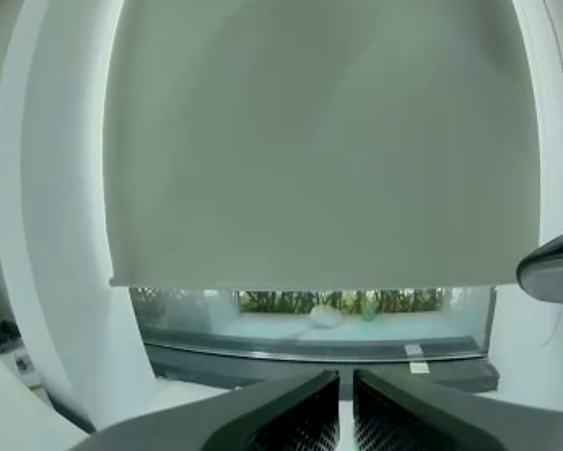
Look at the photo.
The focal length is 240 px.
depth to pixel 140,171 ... 44 centimetres
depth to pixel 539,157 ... 23 centimetres
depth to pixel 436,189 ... 29 centimetres
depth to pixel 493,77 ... 24 centimetres
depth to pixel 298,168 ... 35 centimetres
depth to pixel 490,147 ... 26 centimetres
